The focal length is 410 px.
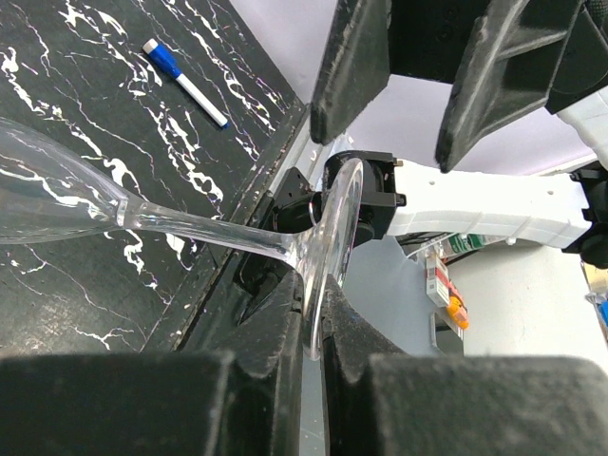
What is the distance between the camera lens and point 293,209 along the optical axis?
0.453 metres

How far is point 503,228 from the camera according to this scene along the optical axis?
40.9cm

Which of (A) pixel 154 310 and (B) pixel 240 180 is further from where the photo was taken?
(B) pixel 240 180

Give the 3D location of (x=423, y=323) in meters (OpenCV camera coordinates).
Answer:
(0.217, 0.173, 0.736)

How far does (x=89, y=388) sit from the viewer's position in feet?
0.106

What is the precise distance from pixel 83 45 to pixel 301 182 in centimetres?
28.3

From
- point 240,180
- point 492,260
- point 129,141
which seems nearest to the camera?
point 129,141

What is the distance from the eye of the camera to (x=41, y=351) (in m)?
0.258

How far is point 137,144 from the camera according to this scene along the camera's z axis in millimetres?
364

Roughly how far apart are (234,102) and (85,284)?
0.286m

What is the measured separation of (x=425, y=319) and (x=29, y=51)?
67.9 cm

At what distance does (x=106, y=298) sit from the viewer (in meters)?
0.301

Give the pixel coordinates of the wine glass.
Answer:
[11, 181]

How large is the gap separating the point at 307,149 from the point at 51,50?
1.118ft

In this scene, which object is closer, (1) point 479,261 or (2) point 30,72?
(2) point 30,72

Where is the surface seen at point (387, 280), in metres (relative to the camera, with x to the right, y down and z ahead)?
(0.137, 0.087, 0.672)

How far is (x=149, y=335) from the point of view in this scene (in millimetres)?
318

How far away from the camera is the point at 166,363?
0.110 ft
